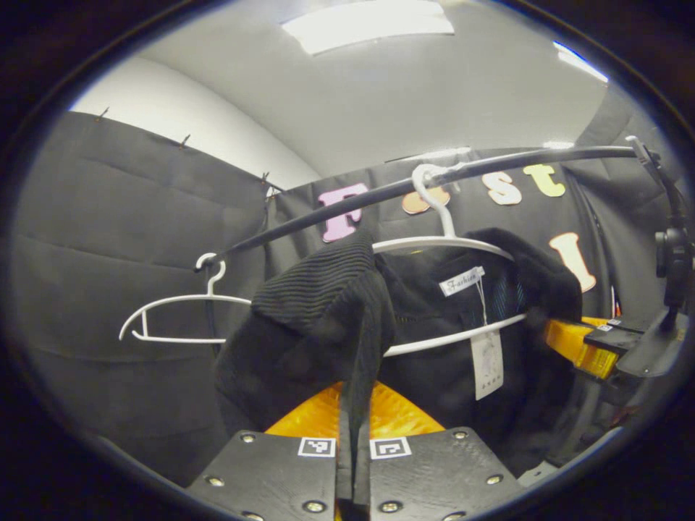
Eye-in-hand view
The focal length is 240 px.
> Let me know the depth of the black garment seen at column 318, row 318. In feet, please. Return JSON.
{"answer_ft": 0.4}
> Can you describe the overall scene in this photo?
A robot's gripper is holding part of a dark garment that is draped around a white hanger on a rail. Another white hanger is on the same rail, and black fabric hangs behind it. Colourful cut-out letters decorate the backdrop.
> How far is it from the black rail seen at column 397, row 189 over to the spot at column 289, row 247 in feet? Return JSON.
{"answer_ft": 3.5}
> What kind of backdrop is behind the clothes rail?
Black fabric curtains with colourful letters
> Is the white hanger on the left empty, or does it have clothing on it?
Empty
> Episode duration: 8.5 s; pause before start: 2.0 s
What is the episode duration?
8.5 s
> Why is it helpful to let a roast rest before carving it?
Resting helps the meat hold on to its juices when it is cut.
